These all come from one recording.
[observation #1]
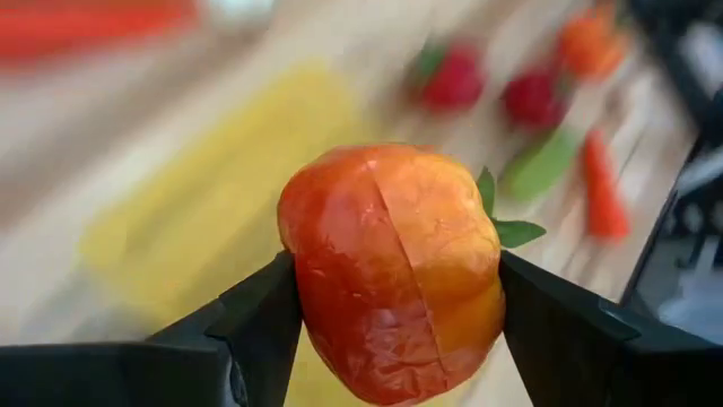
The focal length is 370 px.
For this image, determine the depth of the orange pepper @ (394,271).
8.6 cm
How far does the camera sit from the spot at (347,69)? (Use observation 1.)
33.1 cm
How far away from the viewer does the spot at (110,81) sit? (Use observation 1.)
25.0 cm
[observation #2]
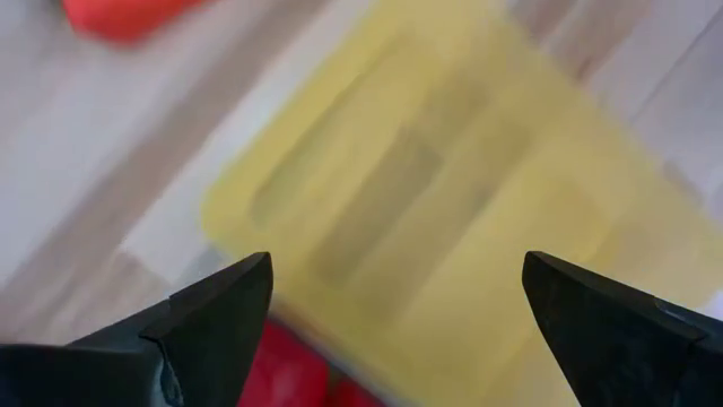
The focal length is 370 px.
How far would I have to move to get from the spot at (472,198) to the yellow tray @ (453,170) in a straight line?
2.4 cm
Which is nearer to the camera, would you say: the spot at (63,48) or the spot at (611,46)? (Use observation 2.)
The spot at (63,48)
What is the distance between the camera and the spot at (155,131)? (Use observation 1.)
26.0 cm
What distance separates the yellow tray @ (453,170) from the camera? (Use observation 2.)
25.7 cm
